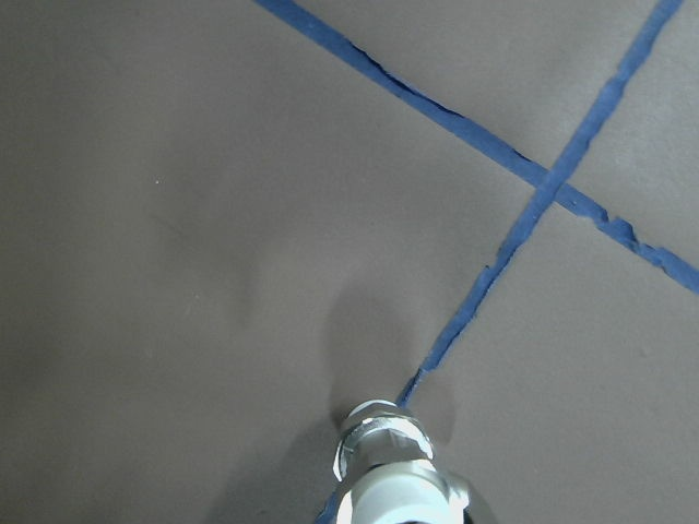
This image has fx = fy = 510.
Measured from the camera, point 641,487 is 24 centimetres away.
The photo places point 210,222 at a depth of 24 centimetres.
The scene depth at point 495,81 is 24 centimetres.
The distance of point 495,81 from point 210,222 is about 15 centimetres.
